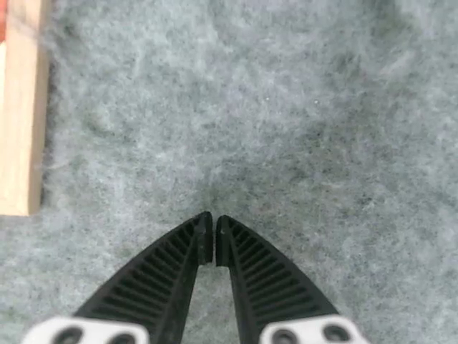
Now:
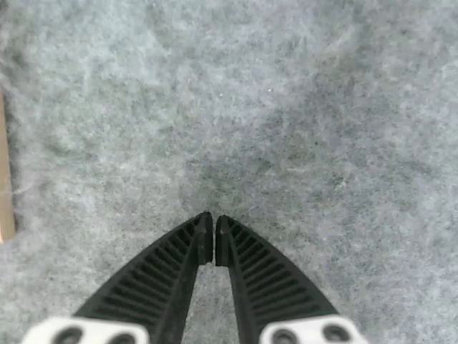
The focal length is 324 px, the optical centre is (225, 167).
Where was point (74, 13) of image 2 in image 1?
out of view
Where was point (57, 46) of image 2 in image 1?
[112, 24]
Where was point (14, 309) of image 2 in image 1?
[25, 284]
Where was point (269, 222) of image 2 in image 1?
[294, 232]
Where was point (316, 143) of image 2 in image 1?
[352, 161]
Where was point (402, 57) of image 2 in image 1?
[446, 90]
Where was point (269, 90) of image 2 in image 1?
[315, 102]
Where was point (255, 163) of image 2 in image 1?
[290, 171]
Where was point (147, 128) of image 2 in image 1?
[190, 121]
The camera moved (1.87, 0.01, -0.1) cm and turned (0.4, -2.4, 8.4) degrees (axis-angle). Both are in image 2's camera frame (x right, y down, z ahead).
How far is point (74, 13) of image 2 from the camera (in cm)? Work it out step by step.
In image 1: out of view, so can't triangulate
Depth by eye ≈ 11.6 cm
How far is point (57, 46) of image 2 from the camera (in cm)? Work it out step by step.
In image 1: (112, 24)
Lens distortion: small
With the camera's turn undone = (112, 24) rotated by (-0.4, 2.4, -8.4) degrees = (108, 45)
Parallax in x = 108 − 57 = 51 px
Pixels from centre = 108 − 225 = -117 px
Depth = (focal length × move right − pixels from centre × move ahead) / parallax = (324 × 1.87 − (-117) × (-0.1)) / 51 = (605.88 − 11.7) / 51 = 594.18 / 51 = 11.7 cm
